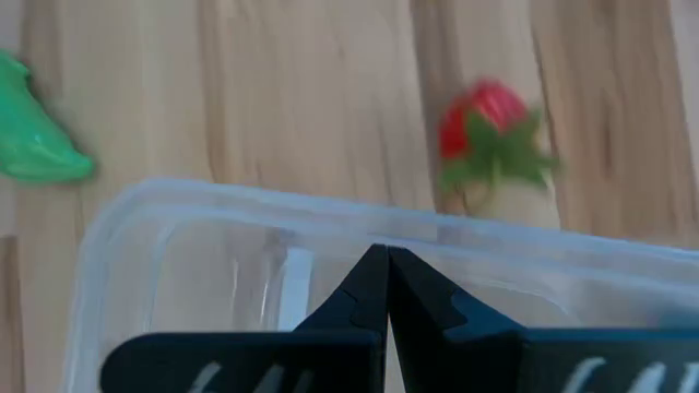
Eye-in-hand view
Given 20 centimetres, is the spot at [623, 108] nearer the camera than that?
yes
how far away is the spot at [76, 233] from the camera in this shot
Answer in centimetres. Number only.
18
From the camera, how far is the spot at [165, 178] (centimetres)? Number only.
17
